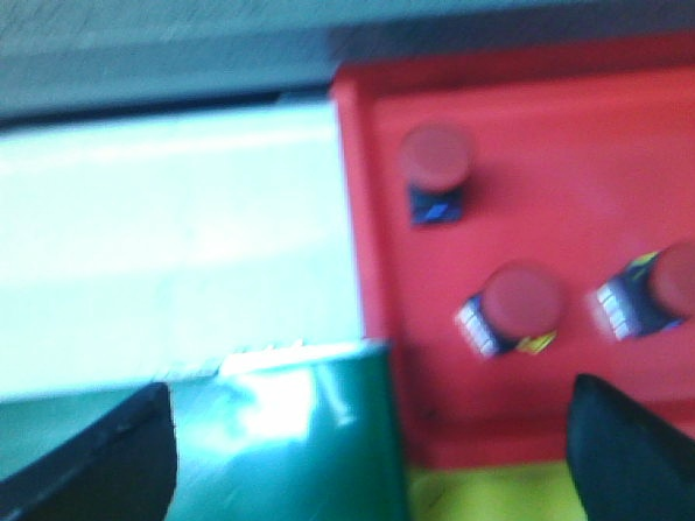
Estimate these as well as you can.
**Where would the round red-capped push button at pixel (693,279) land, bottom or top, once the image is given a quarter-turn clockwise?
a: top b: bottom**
b

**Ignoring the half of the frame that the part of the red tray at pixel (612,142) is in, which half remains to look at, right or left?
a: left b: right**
a

